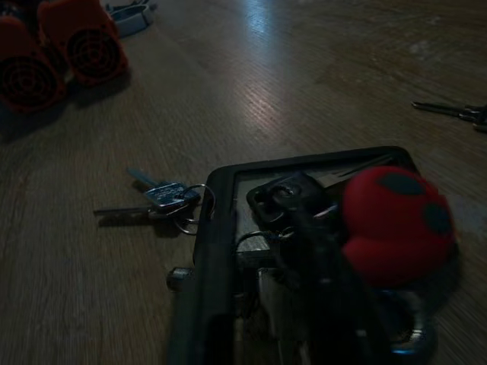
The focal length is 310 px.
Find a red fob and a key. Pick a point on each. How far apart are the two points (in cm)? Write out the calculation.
Red fob: at (398, 220), depth: about 11.5 cm
Key: at (474, 115), depth: about 17.9 cm
Offset across the image: about 9.5 cm
Depth offset = 17.9 - 11.5 = 6.4 cm
Straight-line distance = sqrt(offset across the image^2 + depth offset^2) = sqrt(9.5^2 + 6.4^2) = 11.5 cm
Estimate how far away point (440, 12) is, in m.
0.297
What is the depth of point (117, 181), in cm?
20.7
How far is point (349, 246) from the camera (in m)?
0.115
